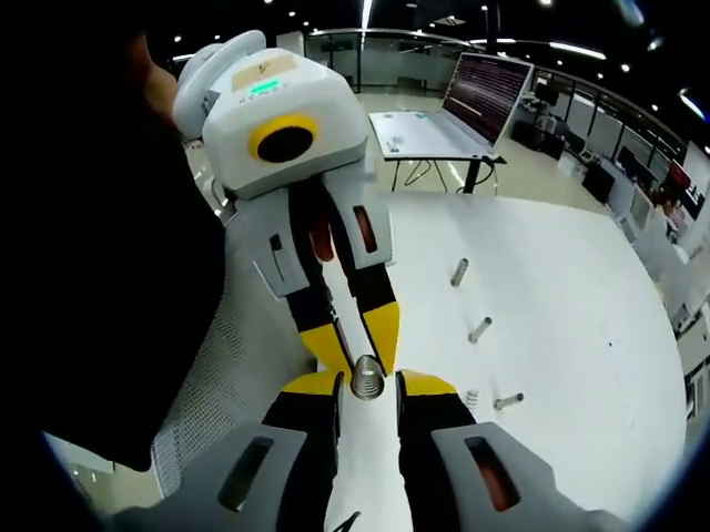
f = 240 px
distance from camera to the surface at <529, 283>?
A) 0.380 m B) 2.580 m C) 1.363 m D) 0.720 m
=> A
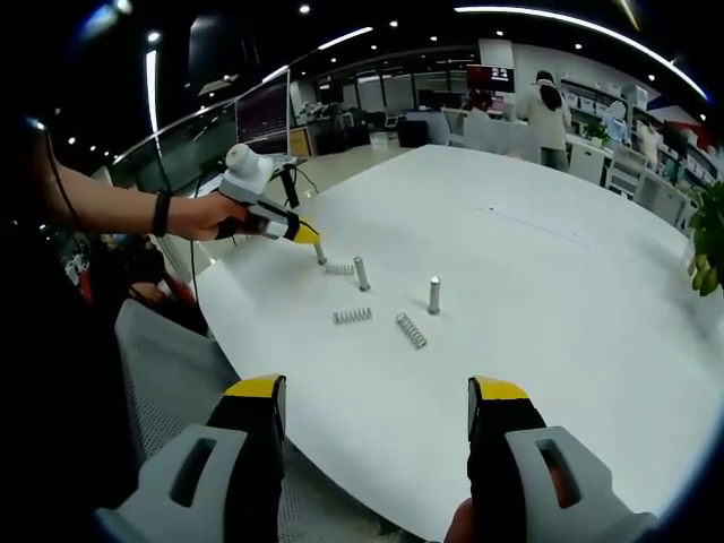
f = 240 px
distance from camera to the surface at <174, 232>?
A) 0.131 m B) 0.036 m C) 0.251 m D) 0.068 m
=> C
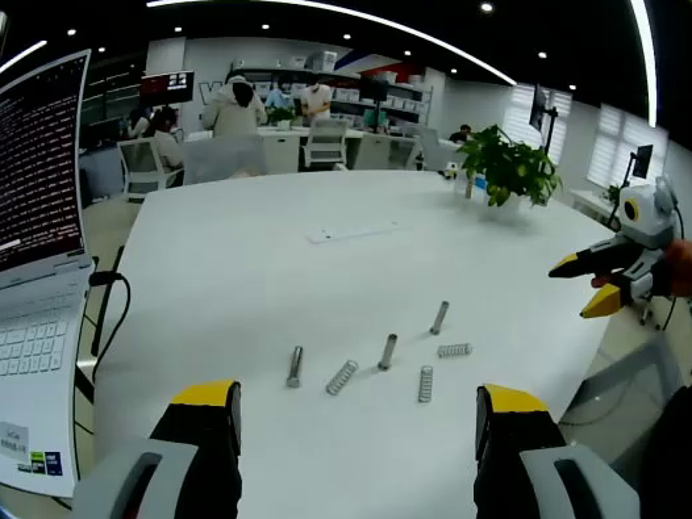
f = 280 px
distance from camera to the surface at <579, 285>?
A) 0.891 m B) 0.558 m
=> B
